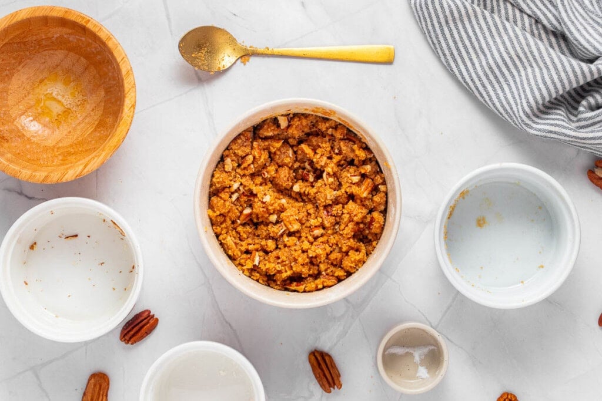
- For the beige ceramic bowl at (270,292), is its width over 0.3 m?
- no
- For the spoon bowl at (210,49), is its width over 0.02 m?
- yes
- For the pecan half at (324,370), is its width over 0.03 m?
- no
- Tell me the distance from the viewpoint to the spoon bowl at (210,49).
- 0.632 m
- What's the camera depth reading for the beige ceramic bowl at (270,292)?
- 0.586 m
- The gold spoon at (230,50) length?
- 0.155 m
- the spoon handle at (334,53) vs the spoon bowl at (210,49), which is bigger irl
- the spoon handle
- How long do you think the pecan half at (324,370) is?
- 0.034 m
